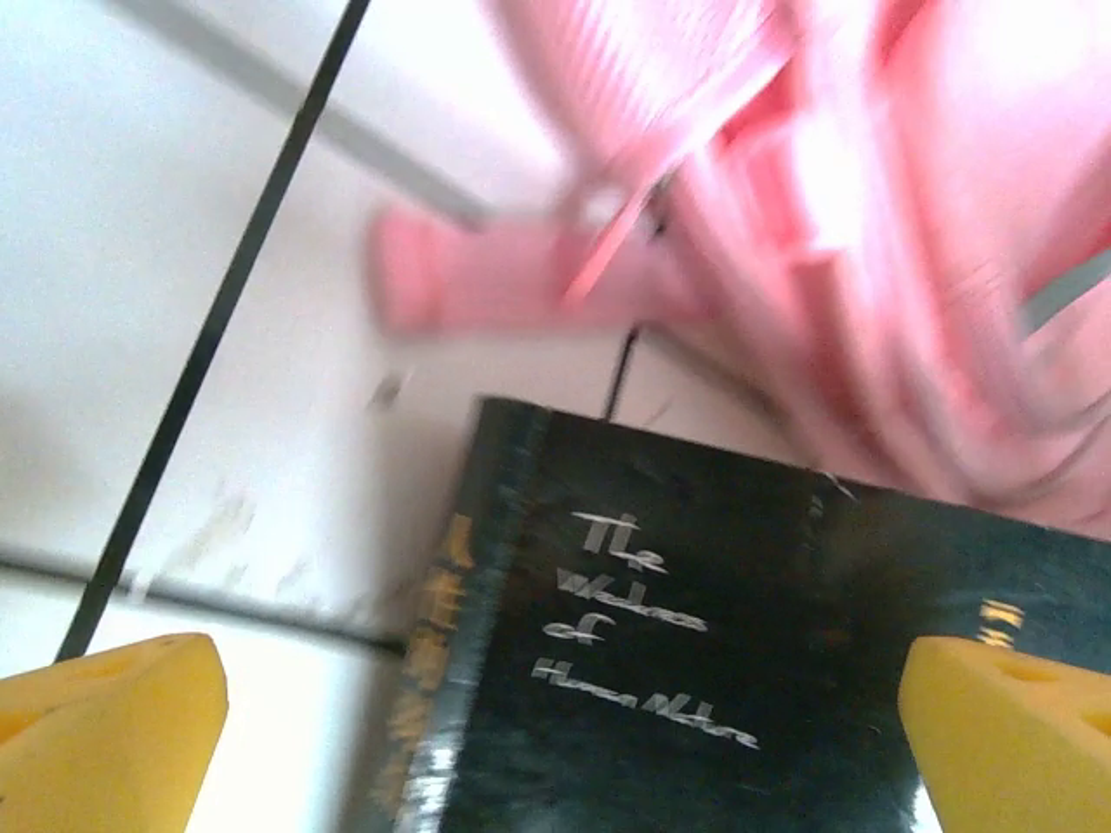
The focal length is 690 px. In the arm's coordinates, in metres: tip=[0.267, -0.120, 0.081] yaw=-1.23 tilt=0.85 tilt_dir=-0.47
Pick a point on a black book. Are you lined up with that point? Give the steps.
Black book: pixel (665, 632)
Spot straight below the gripper: (359, 600)
Gap right in the picture ≈ 0.028 m
Gap up in the picture ≈ 0.000 m
Picture right, in the arm's axes = (cos(yaw), sin(yaw)) = (cos(-1.23), sin(-1.23)) = (0.334, -0.942)
Picture up, in the arm's axes = (-sin(yaw), cos(yaw)) = (0.942, 0.334)
Move = gap right × picture right + gap up × picture up = 0.028 × (0.334, -0.942) + 0.000 × (0.942, 0.334) = (0.009, -0.026) m
Target = tip + move = (0.267, -0.120) + (0.009, -0.026) = (0.276, -0.146) m
Distance to move = √(0.009² + (-0.026)²) = 0.028 m
Lined up (within 0.02 m)? 0.028 ≥ 0.02, so no
